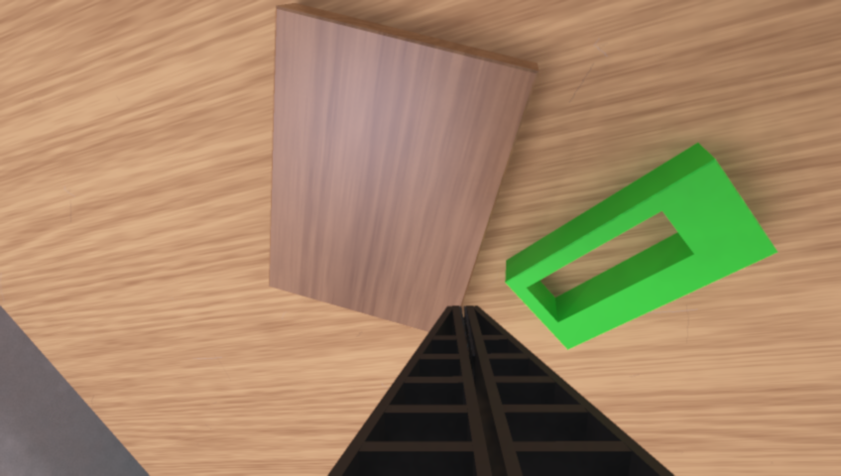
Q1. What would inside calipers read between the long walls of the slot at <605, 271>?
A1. 0.9 inches.

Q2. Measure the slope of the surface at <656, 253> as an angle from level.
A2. 90°.

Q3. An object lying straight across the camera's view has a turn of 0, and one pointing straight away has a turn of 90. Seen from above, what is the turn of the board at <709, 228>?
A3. 43°.

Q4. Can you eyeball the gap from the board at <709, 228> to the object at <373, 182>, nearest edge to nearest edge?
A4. 0.5 inches.

